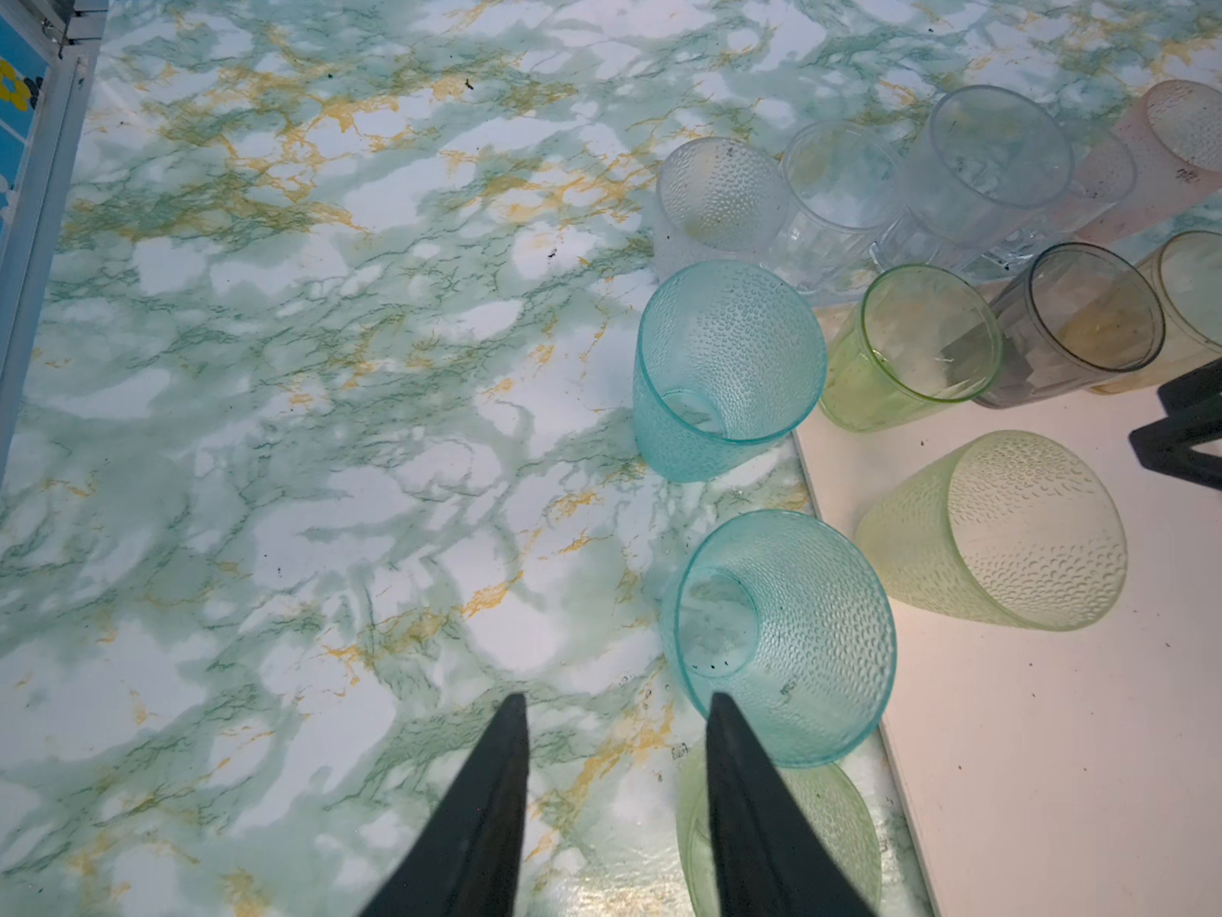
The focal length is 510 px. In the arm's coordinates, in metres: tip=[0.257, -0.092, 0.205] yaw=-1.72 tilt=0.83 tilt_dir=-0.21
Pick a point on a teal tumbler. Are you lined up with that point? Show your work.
Teal tumbler: at (732, 348)
Where the gripper would land if it went straight down: (583, 663)
Gap right in the image ≈ 0.077 m
Gap up in the image ≈ 0.148 m
Image right, in the arm's axes = (cos(yaw), sin(yaw)) = (cos(-1.72), sin(-1.72)) = (-0.149, -0.989)
Image up, in the arm's axes = (-sin(yaw), cos(yaw)) = (0.989, -0.149)
Move = gap right × image right + gap up × image up = 0.077 × (-0.149, -0.989) + 0.148 × (0.989, -0.149) = (0.135, -0.098) m
New position = tip + move = (0.257, -0.092) + (0.135, -0.098) = (0.392, -0.190) m
Distance to move = √(0.135² + (-0.098)²) = 0.167 m
Lined up (within 0.02 m)? 0.167 ≥ 0.02, so no
